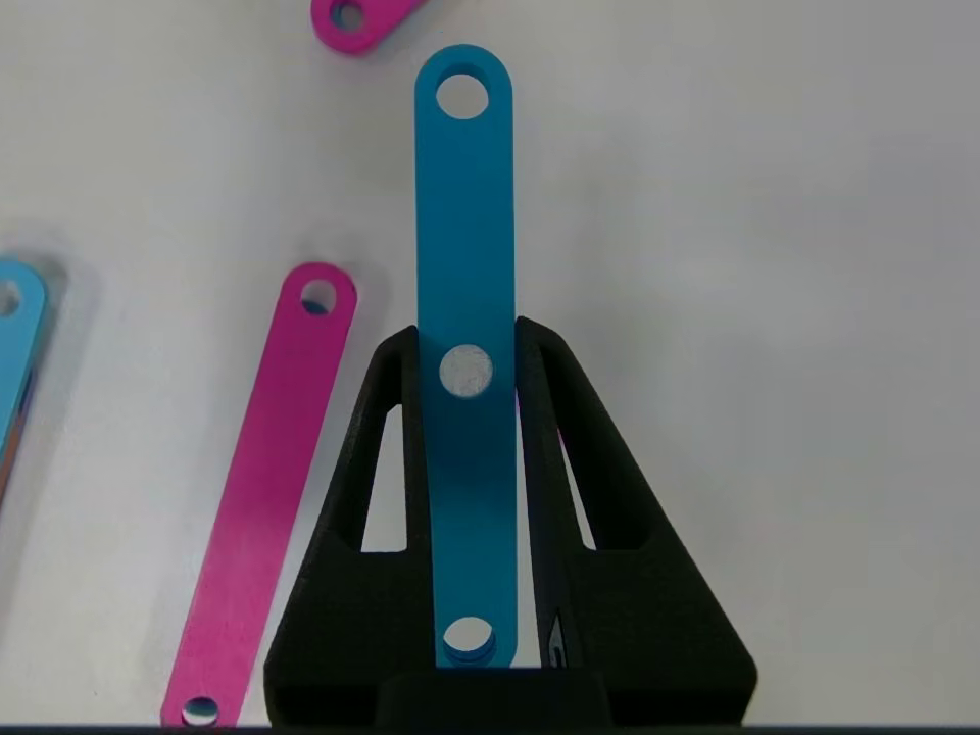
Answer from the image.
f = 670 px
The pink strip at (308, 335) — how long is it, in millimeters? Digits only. 115
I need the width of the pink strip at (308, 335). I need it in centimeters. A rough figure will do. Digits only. 2
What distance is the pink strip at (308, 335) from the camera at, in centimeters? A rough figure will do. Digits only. 17
